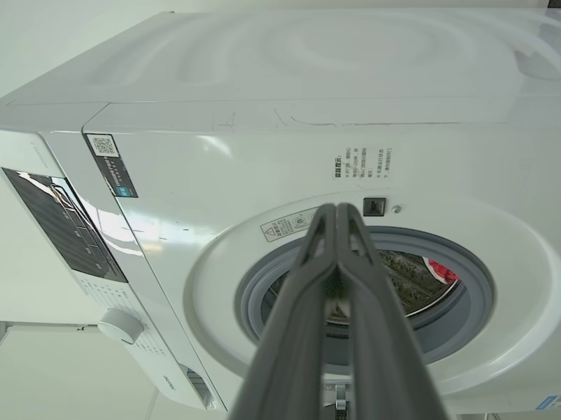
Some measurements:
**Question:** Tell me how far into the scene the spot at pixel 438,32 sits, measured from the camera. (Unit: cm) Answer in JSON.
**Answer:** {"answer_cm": 47.5}

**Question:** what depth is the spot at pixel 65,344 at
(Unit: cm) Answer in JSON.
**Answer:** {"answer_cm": 165.1}

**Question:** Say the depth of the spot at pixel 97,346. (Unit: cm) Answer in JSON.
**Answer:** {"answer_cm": 160.8}

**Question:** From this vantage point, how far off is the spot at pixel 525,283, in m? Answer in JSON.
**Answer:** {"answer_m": 0.391}

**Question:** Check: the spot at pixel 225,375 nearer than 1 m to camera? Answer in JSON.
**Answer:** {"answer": true}

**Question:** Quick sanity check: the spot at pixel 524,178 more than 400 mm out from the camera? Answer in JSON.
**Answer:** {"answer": false}

